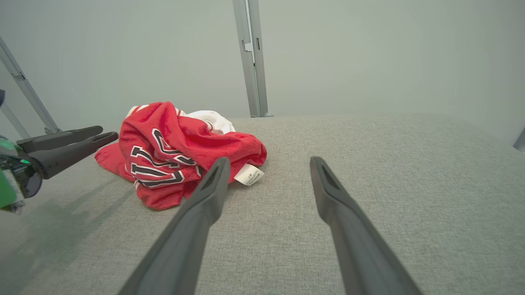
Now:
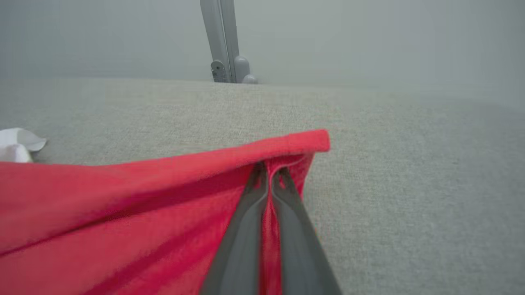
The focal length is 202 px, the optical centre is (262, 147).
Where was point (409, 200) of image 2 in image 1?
[364, 140]
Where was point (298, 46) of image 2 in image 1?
[308, 102]
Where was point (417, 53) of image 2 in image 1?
[389, 99]
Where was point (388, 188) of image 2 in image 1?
[354, 137]
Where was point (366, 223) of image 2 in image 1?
[344, 146]
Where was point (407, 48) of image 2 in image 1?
[381, 96]
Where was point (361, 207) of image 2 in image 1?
[341, 143]
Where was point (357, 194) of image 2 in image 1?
[340, 139]
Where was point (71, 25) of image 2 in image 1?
[163, 99]
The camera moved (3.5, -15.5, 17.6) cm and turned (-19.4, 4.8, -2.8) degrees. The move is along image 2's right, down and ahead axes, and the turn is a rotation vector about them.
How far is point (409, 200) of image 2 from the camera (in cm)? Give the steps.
In image 1: (364, 140)
Lens distortion: small
Without the rotation = (364, 140) rotated by (19.4, -4.8, 2.8) degrees = (351, 75)
Disparity in y = 75 − 200 = -125 px
Pixels from centre = 75 − 147 = -72 px
Depth = (focal length × move down − pixels from centre × move ahead) / disparity = (202 × (-15.5) − (-72) × 17.6) / (-125) = (-3131 − (-1267.2)) / (-125) = -1863.8 / (-125) = 14.9 cm
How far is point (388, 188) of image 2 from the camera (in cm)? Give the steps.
In image 1: (354, 137)
Lens distortion: small
Without the rotation = (354, 137) rotated by (19.4, -4.8, 2.8) degrees = (342, 71)
Disparity in y = 71 − 188 = -117 px
Pixels from centre = 71 − 147 = -76 px
Depth = (focal length × move down − pixels from centre × move ahead) / disparity = (202 × (-15.5) − (-76) × 17.6) / (-117) = (-3131 − (-1337.6)) / (-117) = -1793.4 / (-117) = 15.3 cm
